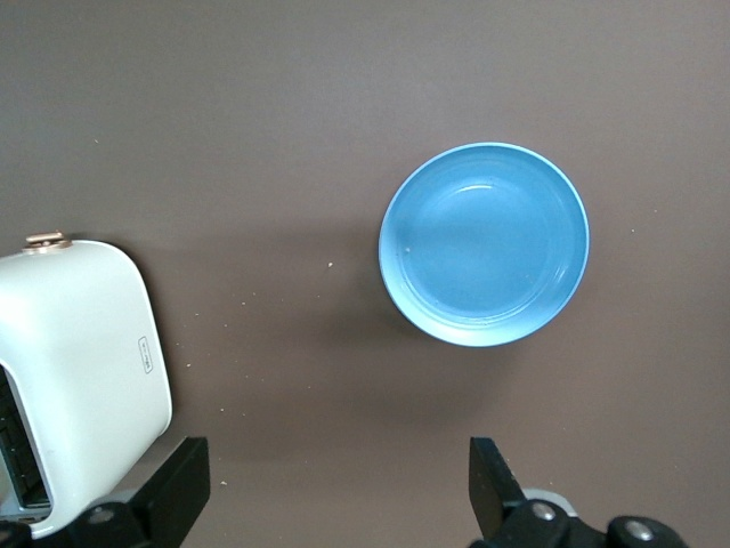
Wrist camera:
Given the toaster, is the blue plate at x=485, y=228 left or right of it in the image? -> Right
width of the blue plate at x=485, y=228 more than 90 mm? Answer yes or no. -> Yes
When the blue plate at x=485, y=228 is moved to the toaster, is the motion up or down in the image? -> Down
